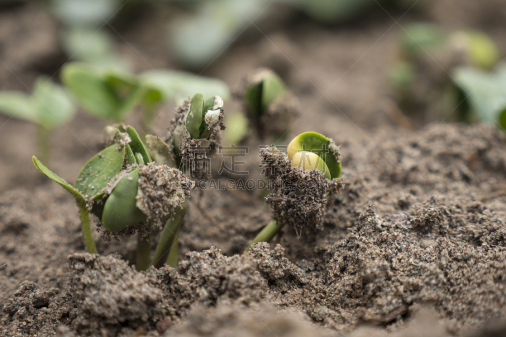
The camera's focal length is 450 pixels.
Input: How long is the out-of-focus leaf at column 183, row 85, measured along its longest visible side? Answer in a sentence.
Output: The estimated length of the out-of-focus leaf at column 183, row 85 is 31 mm.
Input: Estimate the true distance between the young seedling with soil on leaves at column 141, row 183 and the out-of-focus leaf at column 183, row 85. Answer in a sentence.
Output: Measured point to point, the young seedling with soil on leaves at column 141, row 183 and the out-of-focus leaf at column 183, row 85 are 72 mm apart.
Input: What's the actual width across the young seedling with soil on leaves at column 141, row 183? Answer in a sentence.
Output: To fit around the young seedling with soil on leaves at column 141, row 183, the fingers should spread 43 mm.
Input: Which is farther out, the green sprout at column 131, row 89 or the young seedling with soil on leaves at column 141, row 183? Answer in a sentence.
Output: Of the two, the green sprout at column 131, row 89 and the young seedling with soil on leaves at column 141, row 183, the farther is the green sprout.
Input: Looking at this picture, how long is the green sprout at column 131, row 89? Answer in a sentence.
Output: The overall length of the green sprout at column 131, row 89 works out to 53 mm.
